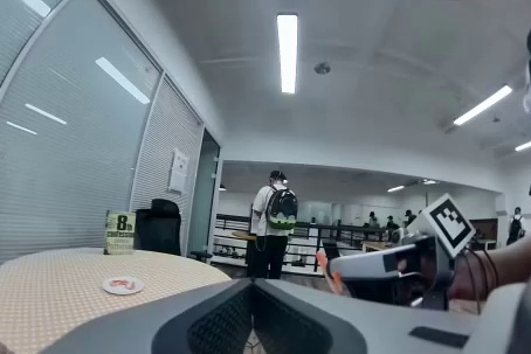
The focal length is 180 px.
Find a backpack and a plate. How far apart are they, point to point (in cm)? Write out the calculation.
Backpack: pixel (283, 202), depth ≈ 191.7 cm
Plate: pixel (119, 285), depth ≈ 52.5 cm
Gap across the image ≈ 91.6 cm
Depth gap = 191.7 − 52.5 = 139.2 cm
Distance = √(gap across the image² + depth gap²) = √(91.6² + 139.2²) = 166.6 cm
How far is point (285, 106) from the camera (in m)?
3.264
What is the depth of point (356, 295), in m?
0.179
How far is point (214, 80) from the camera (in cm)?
263.6
